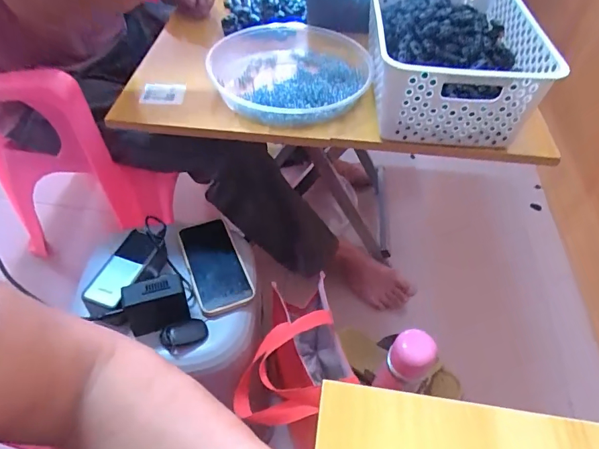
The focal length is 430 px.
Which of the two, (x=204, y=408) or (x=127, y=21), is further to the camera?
(x=127, y=21)

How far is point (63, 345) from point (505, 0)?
672 millimetres

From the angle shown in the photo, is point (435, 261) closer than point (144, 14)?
No

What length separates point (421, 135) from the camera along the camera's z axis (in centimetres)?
53.8

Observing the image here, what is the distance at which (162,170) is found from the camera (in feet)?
2.448

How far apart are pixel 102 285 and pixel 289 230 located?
1.264ft

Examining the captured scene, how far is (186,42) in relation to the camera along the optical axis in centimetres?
83.2

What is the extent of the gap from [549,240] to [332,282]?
67.1 centimetres

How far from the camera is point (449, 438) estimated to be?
1.096 ft

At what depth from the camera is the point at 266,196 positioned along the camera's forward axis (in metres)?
0.795

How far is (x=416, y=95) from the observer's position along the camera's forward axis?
0.484 metres

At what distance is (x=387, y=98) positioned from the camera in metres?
0.514

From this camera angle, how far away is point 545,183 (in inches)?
48.73

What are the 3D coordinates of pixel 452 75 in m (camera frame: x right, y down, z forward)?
(0.162, -0.158, 0.461)

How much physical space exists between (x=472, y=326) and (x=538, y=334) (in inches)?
7.07

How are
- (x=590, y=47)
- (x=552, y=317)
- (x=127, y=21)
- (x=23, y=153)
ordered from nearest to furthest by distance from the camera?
1. (x=23, y=153)
2. (x=127, y=21)
3. (x=590, y=47)
4. (x=552, y=317)

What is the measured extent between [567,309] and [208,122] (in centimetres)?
112.9

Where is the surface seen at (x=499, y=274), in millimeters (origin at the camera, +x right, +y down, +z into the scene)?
(588, 147, 1278)

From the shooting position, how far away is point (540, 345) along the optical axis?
1.229 m

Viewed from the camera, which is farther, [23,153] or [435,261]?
[435,261]

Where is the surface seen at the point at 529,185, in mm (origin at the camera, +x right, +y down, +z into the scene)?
(652, -111, 1231)

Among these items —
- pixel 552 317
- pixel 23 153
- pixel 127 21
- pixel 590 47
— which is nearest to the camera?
pixel 23 153

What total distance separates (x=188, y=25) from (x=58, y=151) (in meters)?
0.331
